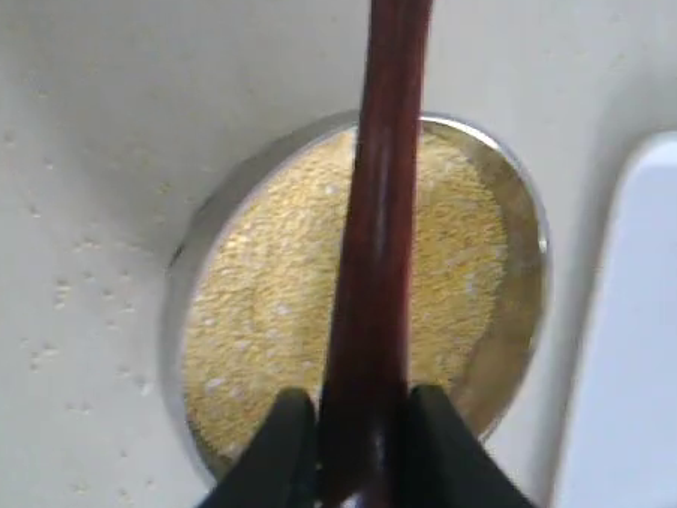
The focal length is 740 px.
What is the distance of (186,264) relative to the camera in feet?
0.664

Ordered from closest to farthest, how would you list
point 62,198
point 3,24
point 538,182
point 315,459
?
point 315,459, point 3,24, point 62,198, point 538,182

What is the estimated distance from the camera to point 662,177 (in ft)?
1.233

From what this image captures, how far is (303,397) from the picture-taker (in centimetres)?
11.3

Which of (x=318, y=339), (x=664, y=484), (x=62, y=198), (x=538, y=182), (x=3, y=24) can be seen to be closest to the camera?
(x=3, y=24)

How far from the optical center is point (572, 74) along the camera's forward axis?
1.074 ft

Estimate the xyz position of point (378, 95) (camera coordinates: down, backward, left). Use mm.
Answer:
(-23, -105, -6)

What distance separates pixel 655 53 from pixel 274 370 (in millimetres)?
244

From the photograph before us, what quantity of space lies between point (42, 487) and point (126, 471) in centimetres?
2.8

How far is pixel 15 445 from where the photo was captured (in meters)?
0.248

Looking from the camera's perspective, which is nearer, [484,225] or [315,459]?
[315,459]

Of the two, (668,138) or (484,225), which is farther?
(668,138)

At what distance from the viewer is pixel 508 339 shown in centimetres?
26.5

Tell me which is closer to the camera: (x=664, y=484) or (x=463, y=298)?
(x=463, y=298)

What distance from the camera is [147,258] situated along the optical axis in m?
0.251

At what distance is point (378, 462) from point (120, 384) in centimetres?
17.4

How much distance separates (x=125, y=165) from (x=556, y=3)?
0.631ft

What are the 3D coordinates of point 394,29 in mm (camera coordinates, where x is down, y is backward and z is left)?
(-32, -104, -8)

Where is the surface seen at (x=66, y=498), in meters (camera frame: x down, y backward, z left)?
(0.085, -0.262, 0.094)

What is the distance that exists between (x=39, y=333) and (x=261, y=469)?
0.174 meters

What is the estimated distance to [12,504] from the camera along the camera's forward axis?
253 mm

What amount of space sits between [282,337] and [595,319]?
0.663ft

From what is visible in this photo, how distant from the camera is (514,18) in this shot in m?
0.301
